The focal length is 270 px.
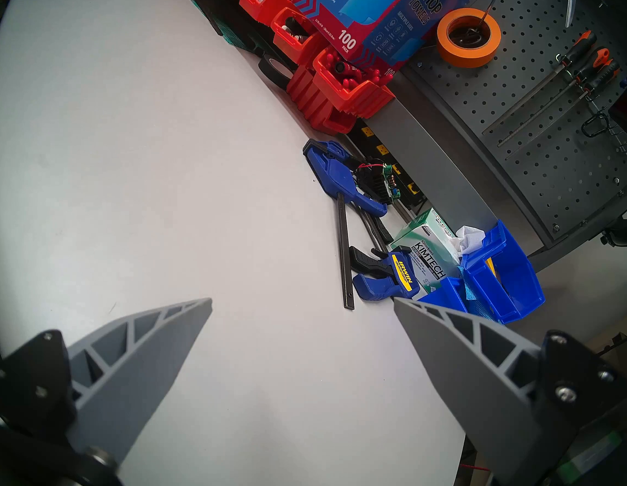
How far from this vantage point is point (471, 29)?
16.30 inches

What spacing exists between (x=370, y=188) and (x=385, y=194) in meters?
0.039

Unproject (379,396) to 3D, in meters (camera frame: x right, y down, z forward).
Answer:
(0.065, 0.151, 0.254)

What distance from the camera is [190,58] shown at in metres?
0.386

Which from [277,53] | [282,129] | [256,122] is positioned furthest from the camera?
[277,53]

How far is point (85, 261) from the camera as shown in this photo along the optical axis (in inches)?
5.90

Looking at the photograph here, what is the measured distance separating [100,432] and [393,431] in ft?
0.874

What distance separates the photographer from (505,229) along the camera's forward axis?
0.464m

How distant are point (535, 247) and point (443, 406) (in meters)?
0.381

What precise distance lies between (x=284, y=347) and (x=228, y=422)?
0.236ft

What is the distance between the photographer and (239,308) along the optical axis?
0.686 feet

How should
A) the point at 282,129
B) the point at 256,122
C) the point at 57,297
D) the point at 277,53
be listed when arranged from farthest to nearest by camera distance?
the point at 277,53 > the point at 282,129 > the point at 256,122 > the point at 57,297

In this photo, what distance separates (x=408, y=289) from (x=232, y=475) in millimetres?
299

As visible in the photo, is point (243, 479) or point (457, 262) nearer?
point (243, 479)

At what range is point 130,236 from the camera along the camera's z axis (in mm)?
179

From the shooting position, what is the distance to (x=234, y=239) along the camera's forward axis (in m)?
0.245

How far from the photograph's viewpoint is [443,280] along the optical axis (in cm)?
34.4

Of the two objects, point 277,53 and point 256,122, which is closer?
point 256,122

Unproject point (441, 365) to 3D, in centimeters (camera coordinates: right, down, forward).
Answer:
(4.0, 3.9, 8.1)

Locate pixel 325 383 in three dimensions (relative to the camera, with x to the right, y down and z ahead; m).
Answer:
(0.011, 0.120, 0.223)

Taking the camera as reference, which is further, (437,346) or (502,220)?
(502,220)

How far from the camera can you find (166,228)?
0.667 ft

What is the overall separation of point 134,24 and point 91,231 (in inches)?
16.06
